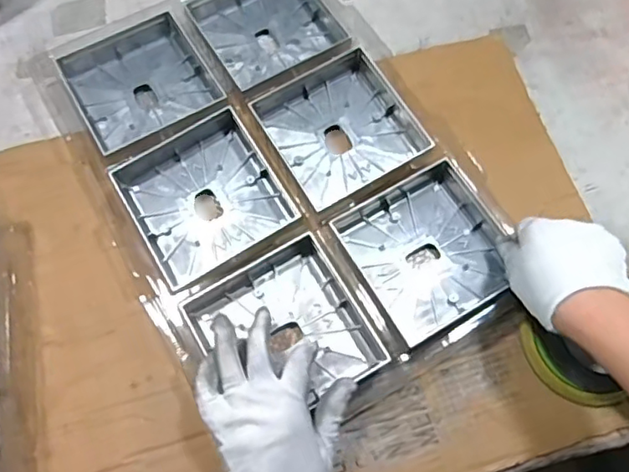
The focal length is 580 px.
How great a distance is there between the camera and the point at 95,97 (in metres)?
0.619

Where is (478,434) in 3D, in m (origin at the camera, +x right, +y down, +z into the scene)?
(0.143, 0.175, 0.520)

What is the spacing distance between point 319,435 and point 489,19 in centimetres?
51.8

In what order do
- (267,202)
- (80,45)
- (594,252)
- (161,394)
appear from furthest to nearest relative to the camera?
(80,45) → (267,202) → (161,394) → (594,252)

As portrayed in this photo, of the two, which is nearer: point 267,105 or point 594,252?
point 594,252

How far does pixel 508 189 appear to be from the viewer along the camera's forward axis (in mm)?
621

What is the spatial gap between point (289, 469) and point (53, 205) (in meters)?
0.349

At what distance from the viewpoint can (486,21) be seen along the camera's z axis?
2.279ft

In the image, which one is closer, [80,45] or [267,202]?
[267,202]

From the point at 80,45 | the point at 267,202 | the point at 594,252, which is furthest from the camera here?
the point at 80,45

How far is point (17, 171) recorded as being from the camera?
593 mm

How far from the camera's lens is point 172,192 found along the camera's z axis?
0.571 metres

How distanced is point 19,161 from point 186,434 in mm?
333

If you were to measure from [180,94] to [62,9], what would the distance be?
20.2cm

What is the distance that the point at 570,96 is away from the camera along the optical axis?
2.153ft

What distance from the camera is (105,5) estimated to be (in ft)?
2.243

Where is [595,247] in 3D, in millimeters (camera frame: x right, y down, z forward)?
(216, 9, 456)

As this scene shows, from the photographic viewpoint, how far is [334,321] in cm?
53.4

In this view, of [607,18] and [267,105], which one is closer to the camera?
[267,105]

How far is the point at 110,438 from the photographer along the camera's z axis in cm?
50.1

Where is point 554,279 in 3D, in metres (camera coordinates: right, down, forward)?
(0.177, 0.032, 0.438)

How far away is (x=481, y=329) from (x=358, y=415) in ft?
0.455

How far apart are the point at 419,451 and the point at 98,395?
0.287 meters
